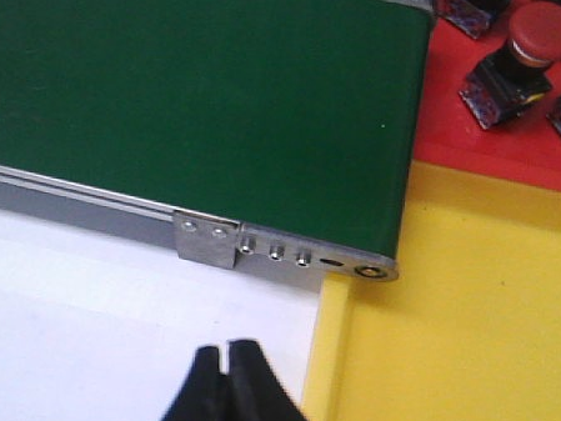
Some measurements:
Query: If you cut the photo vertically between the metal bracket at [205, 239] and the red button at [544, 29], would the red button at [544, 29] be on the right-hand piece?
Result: yes
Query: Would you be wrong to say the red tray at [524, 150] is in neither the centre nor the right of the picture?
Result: yes
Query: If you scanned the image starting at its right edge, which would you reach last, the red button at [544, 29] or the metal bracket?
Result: the metal bracket
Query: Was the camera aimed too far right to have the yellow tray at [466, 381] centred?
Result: no
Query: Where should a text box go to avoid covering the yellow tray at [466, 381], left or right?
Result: left
